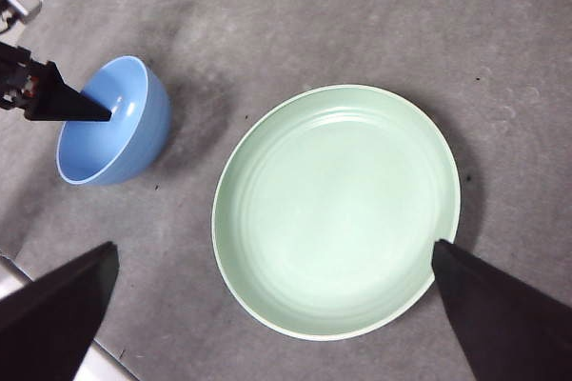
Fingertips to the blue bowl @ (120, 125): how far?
approximately 16.1in

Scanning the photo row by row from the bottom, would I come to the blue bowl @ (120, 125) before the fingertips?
no

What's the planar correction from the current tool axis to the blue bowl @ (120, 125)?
6.9in left, 3.0in down

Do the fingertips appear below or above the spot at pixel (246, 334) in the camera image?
above

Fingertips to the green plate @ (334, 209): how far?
approximately 9.0in

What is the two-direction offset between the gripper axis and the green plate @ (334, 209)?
1.9in right, 3.8in down

